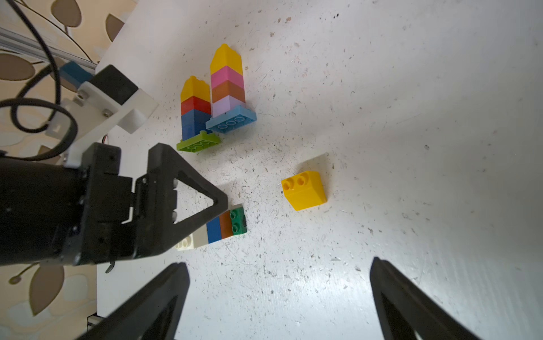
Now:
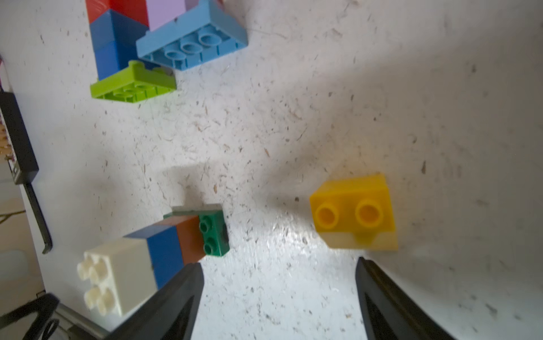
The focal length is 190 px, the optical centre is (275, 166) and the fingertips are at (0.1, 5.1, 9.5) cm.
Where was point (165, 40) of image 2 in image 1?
[220, 121]
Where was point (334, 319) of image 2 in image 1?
[305, 260]
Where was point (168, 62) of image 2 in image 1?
[219, 130]
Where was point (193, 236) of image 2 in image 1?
[227, 222]
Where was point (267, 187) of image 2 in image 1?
[267, 188]
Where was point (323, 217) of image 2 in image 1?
[284, 187]
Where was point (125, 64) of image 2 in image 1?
[198, 132]
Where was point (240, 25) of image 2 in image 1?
[253, 111]
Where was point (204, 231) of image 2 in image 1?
[233, 217]
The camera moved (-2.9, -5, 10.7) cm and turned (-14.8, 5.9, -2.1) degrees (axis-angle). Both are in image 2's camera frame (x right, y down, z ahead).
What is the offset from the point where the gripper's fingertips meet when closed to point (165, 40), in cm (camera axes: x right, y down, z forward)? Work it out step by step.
In image 1: (220, 121)
Lens distortion: small, but non-square pixels can throw off triangulation
Estimated depth: about 11.1 cm
Right of the camera: about -6.4 cm
Down from the camera: about -6.8 cm
Offset = (right, down, depth) - fingertips = (-6.4, -6.8, 11.1) - (0.1, 5.1, 9.5) = (-6.5, -11.9, 1.6) cm
Would the fingertips close on that exact spot? no
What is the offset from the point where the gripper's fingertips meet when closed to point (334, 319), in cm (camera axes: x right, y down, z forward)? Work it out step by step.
In image 1: (305, 260)
Lens distortion: small
Corrected for the turn = (305, 260) rotated by (14.8, -5.9, 2.1) degrees = (281, 205)
Disparity in y = 205 - 319 = -114 px
Pixels from centre = 205 - 166 = 39 px
Depth = (focal length * move down - pixels from centre * move ahead) / disparity = (190 * (-5) - 39 * 10.7) / (-114) = (-950 - 417.3) / (-114) = -1367.3 / (-114) = 12.0 cm
Right of the camera: about 3.8 cm
Down from the camera: about 9.0 cm
Offset = (right, down, depth) - fingertips = (3.8, 9.0, 12.0) - (0.1, 5.1, 9.5) = (3.7, 3.9, 2.5) cm
Would the fingertips close on that exact spot? no
